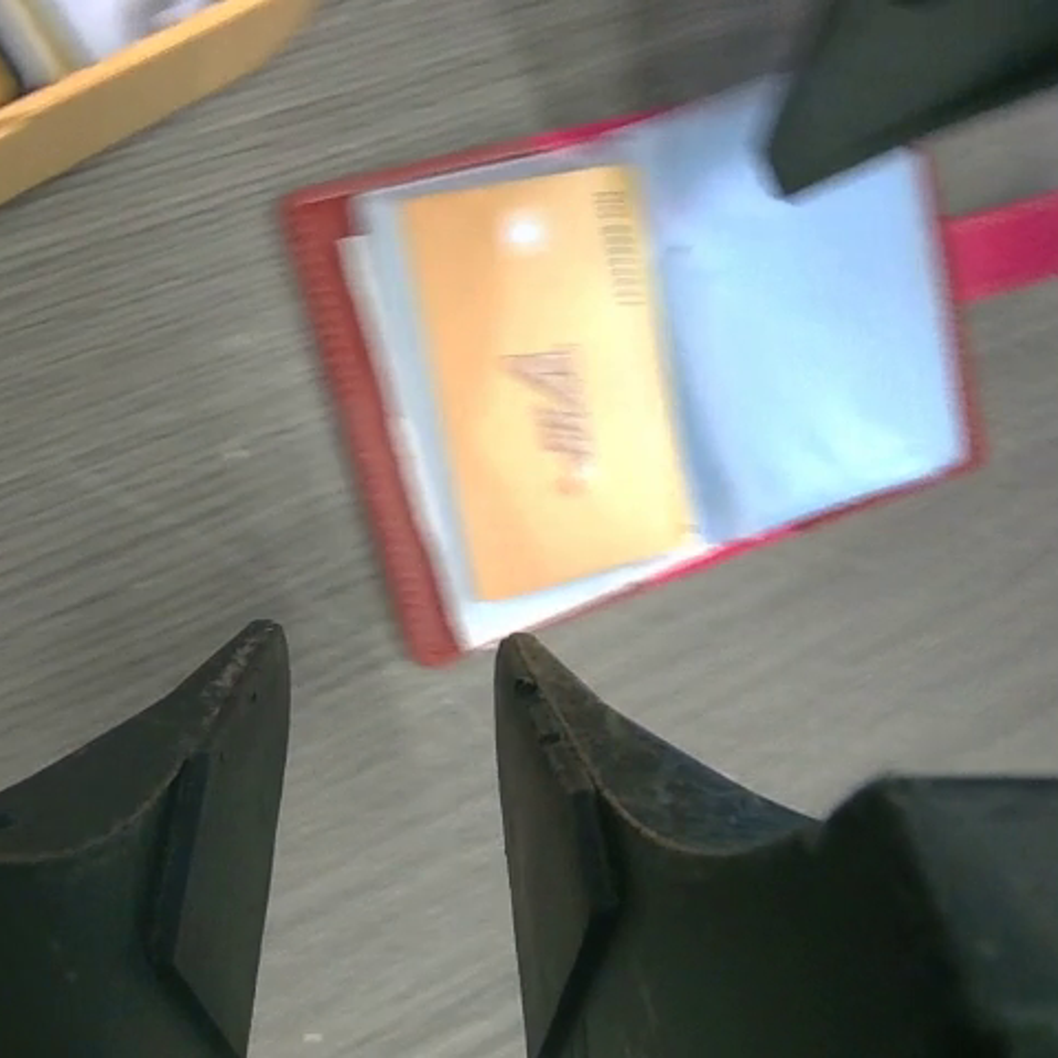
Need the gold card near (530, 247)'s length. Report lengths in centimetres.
That's around 8.5 centimetres.
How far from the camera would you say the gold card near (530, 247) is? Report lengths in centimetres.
Approximately 20.1 centimetres.
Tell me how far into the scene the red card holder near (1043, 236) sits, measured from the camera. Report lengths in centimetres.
23.5 centimetres or so.
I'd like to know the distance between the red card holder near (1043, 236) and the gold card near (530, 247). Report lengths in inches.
About 5.4 inches apart.
